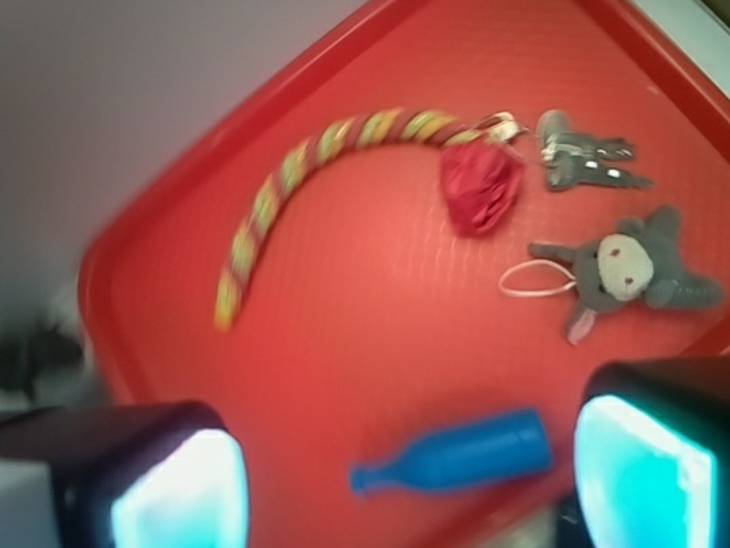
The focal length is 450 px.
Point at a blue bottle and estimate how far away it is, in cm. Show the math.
Pixel: (457, 454)
Edges: (442, 430), (457, 490)
Apparent size = sqrt((457 - 442)^2 + (490 - 430)^2) = 62 px
Real size: about 3.2 cm
Depth = focal length * real size / apparent size = 450 * 3.2 / 62 = 23.2 cm
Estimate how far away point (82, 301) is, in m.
0.30
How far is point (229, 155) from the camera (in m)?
0.30
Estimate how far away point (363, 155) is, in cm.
28.9
